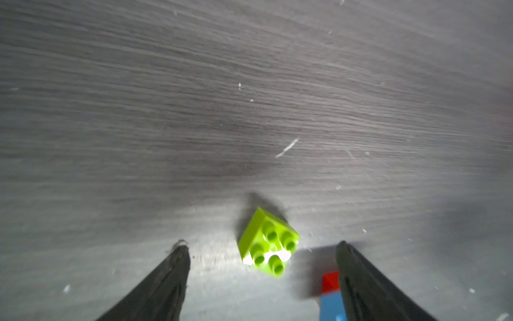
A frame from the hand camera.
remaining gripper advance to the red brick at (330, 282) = 3 cm
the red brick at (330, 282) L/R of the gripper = right
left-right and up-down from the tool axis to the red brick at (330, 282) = right: 6 cm / down: 7 cm
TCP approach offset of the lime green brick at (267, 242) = 2 cm
